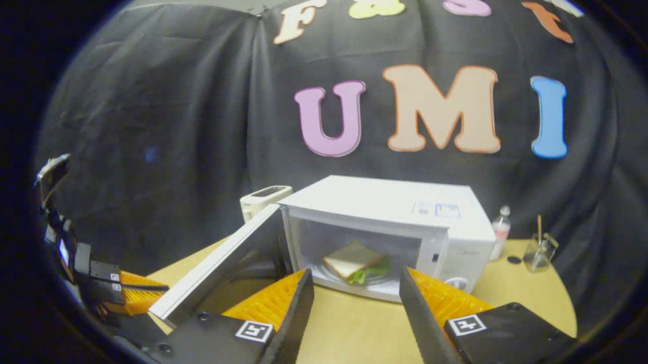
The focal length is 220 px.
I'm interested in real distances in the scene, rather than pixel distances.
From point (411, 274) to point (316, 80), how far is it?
0.83 m

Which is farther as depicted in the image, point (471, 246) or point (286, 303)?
point (471, 246)

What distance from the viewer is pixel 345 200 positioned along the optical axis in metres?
0.44

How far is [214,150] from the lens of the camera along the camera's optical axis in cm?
89.8

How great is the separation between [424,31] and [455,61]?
180mm

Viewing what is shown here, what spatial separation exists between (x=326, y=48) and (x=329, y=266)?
2.871ft

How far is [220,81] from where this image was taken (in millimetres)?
863

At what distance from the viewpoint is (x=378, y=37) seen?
58.4cm

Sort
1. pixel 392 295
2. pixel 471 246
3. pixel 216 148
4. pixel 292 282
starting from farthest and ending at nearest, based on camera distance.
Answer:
pixel 216 148 > pixel 392 295 > pixel 471 246 > pixel 292 282

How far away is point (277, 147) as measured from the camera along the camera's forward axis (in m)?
0.92

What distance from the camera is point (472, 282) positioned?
0.855 ft

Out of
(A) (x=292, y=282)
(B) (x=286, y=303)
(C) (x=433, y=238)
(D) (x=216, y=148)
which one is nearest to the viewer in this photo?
(B) (x=286, y=303)

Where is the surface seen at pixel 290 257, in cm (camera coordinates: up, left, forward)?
(-20.3, 8.5, 47.4)

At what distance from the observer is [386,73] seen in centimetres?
61.7

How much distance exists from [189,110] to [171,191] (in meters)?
0.47

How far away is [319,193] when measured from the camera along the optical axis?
1.612 ft

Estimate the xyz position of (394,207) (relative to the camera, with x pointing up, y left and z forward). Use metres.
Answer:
(-0.056, -0.133, 0.379)

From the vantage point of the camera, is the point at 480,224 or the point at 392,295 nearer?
the point at 480,224

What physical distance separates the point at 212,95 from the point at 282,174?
576 mm

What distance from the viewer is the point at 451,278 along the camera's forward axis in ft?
0.92

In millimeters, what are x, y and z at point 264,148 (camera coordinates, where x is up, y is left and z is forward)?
(180, 285, 964)

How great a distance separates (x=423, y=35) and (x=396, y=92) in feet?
0.96

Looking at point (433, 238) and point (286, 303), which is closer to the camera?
point (286, 303)
